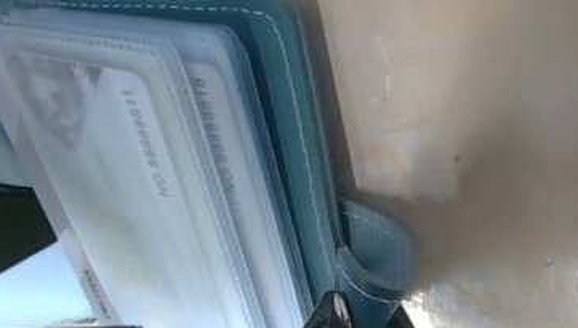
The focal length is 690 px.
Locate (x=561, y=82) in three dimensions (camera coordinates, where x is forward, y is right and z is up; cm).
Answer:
(10.4, 4.2, 1.3)

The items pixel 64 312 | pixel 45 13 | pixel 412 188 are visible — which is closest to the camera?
pixel 412 188

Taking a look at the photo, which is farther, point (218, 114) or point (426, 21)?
point (218, 114)

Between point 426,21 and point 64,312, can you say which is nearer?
point 426,21

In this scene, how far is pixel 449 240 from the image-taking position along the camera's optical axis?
0.133m

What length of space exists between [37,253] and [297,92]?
0.348 feet

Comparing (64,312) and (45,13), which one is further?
(64,312)

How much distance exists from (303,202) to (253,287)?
0.090 ft

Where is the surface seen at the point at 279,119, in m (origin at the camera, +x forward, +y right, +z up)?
(0.132, -0.001, 0.008)

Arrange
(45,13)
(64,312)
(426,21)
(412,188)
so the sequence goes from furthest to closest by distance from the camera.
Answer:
(64,312) > (45,13) > (412,188) > (426,21)

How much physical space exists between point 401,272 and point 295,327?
30 mm

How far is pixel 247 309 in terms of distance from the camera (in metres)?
0.158

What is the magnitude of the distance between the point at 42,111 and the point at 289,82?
0.063 m

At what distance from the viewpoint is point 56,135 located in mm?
162

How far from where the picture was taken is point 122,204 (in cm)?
16.3

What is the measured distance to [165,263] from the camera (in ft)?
0.547

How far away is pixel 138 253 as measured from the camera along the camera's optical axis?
17.1cm

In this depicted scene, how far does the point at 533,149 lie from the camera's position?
0.369 ft

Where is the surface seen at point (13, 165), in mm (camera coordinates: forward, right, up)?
(188, -70, -1)

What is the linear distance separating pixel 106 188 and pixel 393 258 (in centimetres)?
6.7

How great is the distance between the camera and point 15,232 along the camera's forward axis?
188 millimetres

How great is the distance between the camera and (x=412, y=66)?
0.117m
